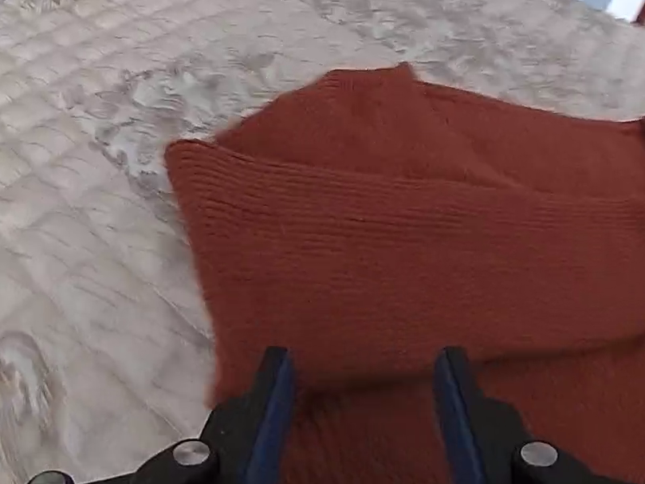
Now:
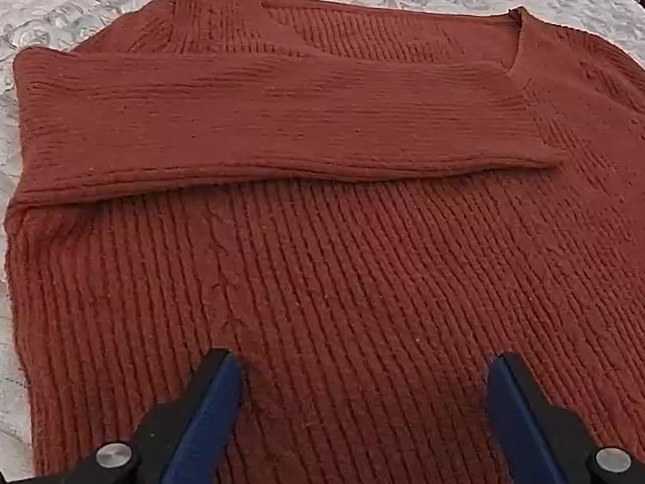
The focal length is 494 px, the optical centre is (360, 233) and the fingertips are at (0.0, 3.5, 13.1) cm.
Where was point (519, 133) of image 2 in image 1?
out of view
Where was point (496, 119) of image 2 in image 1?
out of view
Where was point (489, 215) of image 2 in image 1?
out of view
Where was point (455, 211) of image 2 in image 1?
[637, 383]
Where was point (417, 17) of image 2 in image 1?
[569, 125]
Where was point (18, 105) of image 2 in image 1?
[180, 215]
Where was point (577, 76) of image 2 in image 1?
out of view
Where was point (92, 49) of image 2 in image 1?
[261, 147]
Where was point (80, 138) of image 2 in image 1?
[284, 289]
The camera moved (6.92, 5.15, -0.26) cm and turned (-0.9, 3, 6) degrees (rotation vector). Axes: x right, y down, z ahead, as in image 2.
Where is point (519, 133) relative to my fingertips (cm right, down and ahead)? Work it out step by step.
In image 1: out of view, so can't triangulate
Estimated depth ~ 21.4 cm
Right of the camera ~ 7.3 cm
Down from the camera ~ -4.6 cm
From the fingertips = (right, down, depth) - fingertips = (7.3, -4.6, 21.4) - (0.0, 3.5, 13.1) = (7.3, -8.1, 8.3) cm
Would closing now pinch that exact spot? no
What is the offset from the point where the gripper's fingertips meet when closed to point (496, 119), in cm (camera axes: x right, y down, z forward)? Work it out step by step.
In image 1: out of view, so can't triangulate
Estimated depth ~ 21.9 cm
Right of the camera ~ 6.3 cm
Down from the camera ~ -5.3 cm
From the fingertips = (right, down, depth) - fingertips = (6.3, -5.3, 21.9) - (0.0, 3.5, 13.1) = (6.3, -8.8, 8.8) cm
Would closing now pinch that exact spot? no
